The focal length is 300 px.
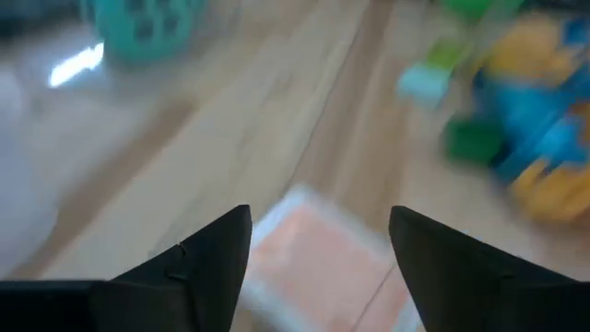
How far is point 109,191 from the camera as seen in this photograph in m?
0.193

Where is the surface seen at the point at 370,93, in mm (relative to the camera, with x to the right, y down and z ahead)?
(73, -75, 296)

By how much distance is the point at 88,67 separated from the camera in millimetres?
287

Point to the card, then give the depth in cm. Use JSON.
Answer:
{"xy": [318, 267], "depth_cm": 17.0}

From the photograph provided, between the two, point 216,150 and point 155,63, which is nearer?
point 216,150

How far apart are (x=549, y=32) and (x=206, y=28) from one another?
35.4cm

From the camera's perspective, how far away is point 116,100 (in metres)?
0.257

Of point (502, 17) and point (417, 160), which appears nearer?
point (417, 160)

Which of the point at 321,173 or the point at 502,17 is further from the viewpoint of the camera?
the point at 502,17

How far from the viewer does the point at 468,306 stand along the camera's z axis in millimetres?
66

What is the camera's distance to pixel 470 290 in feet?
0.213

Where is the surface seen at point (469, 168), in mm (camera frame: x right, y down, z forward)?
(137, -1, 235)

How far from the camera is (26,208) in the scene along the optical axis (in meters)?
0.179

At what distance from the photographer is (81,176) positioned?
19.9 centimetres

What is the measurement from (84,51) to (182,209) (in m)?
0.241

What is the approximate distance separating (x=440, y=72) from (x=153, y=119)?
27.9 cm

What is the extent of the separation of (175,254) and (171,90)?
0.240 metres

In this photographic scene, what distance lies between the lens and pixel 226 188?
20.2 centimetres
